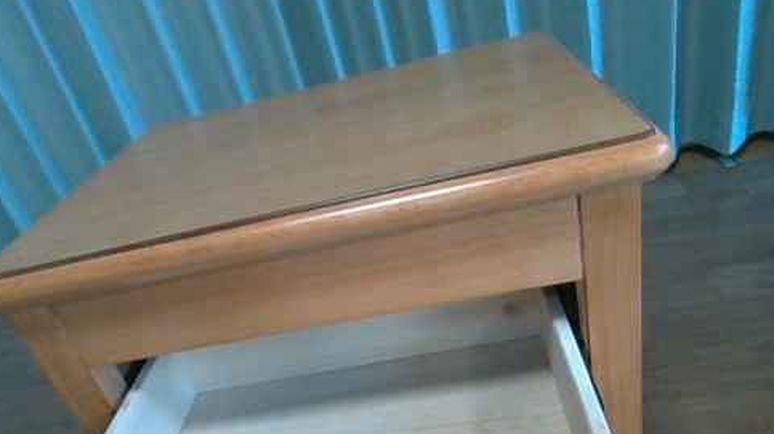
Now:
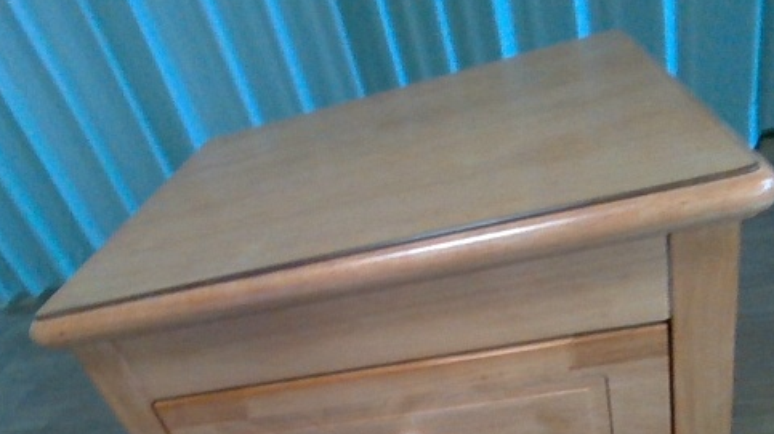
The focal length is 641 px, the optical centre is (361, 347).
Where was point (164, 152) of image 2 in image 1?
[105, 153]
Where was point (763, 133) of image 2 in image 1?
[682, 147]
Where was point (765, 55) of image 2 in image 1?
[681, 73]
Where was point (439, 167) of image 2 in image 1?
[372, 142]
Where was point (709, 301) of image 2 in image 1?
[617, 261]
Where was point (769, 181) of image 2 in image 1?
[665, 146]
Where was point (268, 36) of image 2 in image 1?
[212, 38]
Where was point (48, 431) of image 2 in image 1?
out of view
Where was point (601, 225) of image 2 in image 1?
[518, 185]
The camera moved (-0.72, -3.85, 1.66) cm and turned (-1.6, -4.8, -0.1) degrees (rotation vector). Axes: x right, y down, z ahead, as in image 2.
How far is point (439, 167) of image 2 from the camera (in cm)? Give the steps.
In image 1: (372, 142)
Lens distortion: small
Without the rotation = (372, 142) rotated by (1.6, 4.8, 0.1) degrees = (427, 121)
Parallax in y = 121 − 167 = -46 px
Pixels from centre = 121 − 347 = -226 px
Depth = (focal length × move down − pixels from centre × move ahead) / parallax = (641 × (-3.85) − (-226) × 1.66) / (-46) = (-2467.85 − (-375.16)) / (-46) = -2092.69 / (-46) = 45.5 cm
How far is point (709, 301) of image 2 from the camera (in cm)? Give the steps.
In image 1: (617, 261)
Lens distortion: small
Without the rotation = (617, 261) rotated by (1.6, 4.8, 0.1) degrees = (683, 240)
Parallax in y = 240 − 301 = -61 px
Pixels from centre = 240 − 347 = -107 px
Depth = (focal length × move down − pixels from centre × move ahead) / parallax = (641 × (-3.85) − (-107) × 1.66) / (-61) = (-2467.85 − (-177.62)) / (-61) = -2290.23 / (-61) = 37.5 cm
